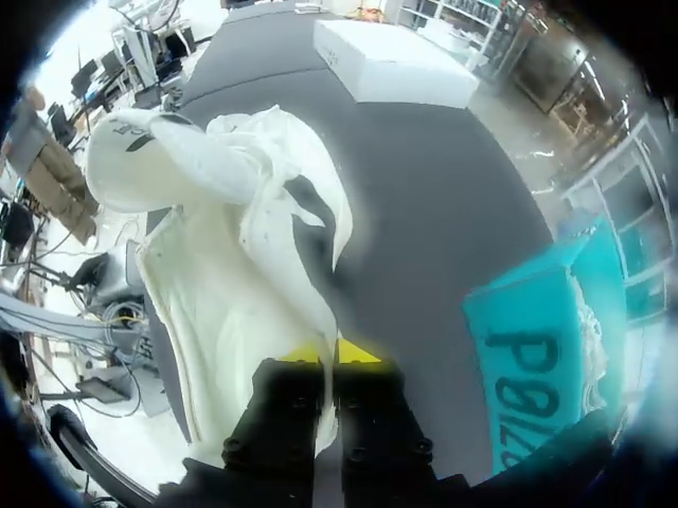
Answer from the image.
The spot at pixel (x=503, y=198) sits 0.30 meters from the camera.
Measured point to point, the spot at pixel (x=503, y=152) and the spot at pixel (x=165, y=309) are 0.64 meters apart.
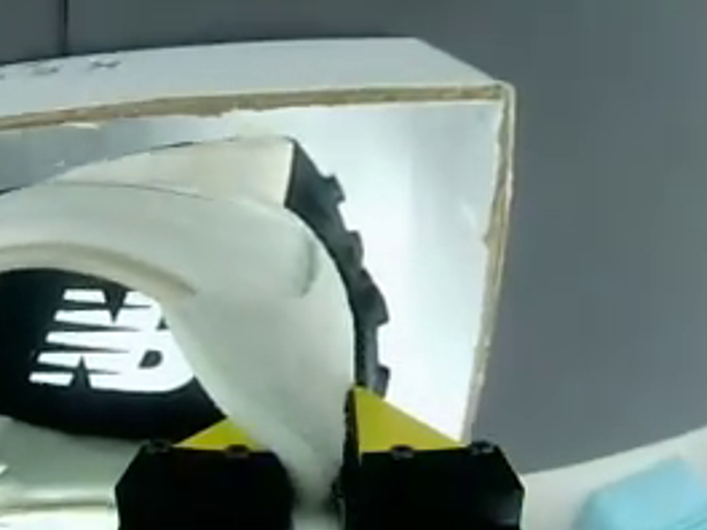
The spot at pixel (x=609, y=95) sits 0.28 meters from the camera.
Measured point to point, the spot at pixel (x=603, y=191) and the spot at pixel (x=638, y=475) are 2.09 meters apart.
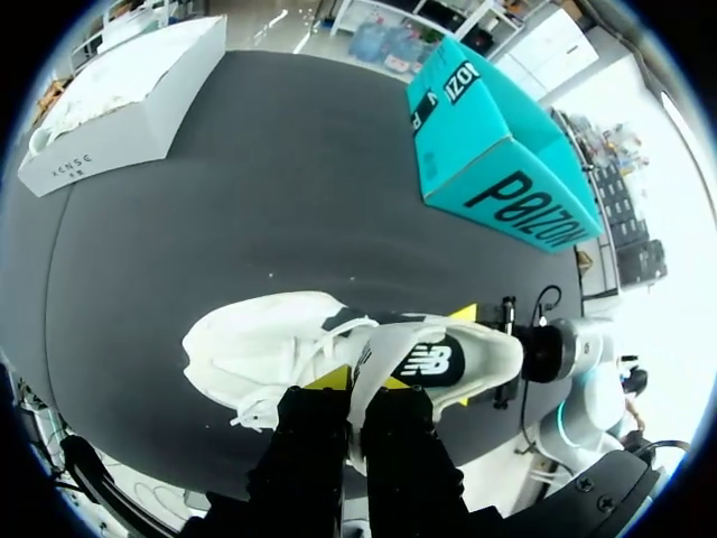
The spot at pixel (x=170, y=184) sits 0.19 meters from the camera.
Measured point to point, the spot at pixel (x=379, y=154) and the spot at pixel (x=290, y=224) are 0.16 meters apart.
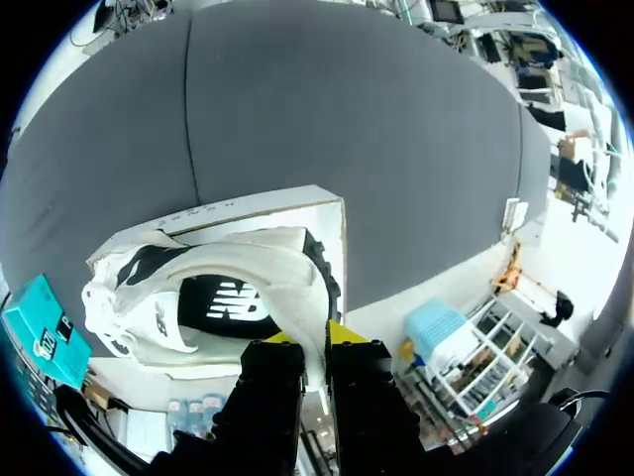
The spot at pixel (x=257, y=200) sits 0.26 meters from the camera.
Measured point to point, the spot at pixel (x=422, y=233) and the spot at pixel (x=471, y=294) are 3.11 meters apart.
